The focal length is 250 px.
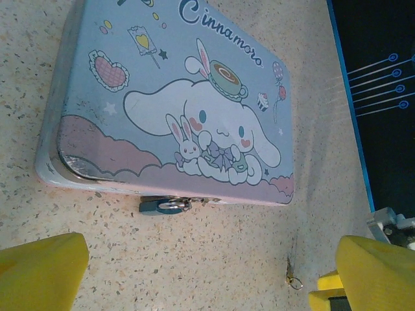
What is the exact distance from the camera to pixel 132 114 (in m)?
0.119

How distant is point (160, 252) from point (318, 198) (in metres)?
0.293

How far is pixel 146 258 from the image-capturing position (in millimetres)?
191

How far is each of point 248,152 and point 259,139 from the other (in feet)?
0.058

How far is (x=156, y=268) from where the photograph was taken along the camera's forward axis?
0.194 metres

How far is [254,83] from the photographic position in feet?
0.630

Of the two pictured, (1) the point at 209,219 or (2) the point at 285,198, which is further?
(1) the point at 209,219

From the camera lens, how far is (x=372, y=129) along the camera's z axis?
1.994ft

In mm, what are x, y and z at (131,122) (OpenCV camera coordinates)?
(-36, -15, 118)

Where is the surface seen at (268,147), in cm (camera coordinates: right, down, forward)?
(4.6, -0.6, 19.0)

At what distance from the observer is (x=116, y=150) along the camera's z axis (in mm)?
111

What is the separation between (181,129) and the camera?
0.138m

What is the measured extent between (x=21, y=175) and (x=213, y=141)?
11.5 centimetres

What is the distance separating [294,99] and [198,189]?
313mm

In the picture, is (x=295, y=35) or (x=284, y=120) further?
(x=295, y=35)

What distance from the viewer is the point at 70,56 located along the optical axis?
0.106 metres

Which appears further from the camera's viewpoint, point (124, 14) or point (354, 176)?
point (354, 176)
